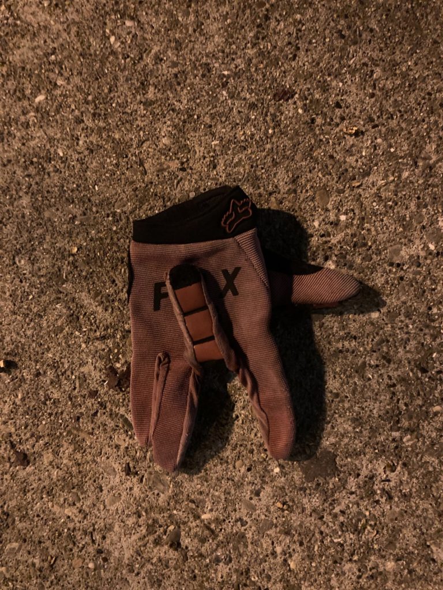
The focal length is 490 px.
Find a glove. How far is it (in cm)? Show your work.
Location: (201, 321)
Edges: (177, 465), (196, 196)
Apparent size = sqrt((196 - 177)^2 + (465 - 196)^2) = 270 px
Physical size: about 18.3 cm
Distance = focal length * physical size / apparent size = 490 * 18.3 / 270 = 33.2 cm
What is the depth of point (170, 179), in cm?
35.7
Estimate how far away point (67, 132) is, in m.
0.361
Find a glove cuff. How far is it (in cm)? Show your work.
Location: (199, 219)
Edges: (132, 234), (255, 207)
Apparent size = sqrt((255 - 132)^2 + (234 - 207)^2) = 126 px
Physical size: about 8.3 cm
Distance = focal length * physical size / apparent size = 490 * 8.3 / 126 = 32.3 cm
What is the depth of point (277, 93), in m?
0.343
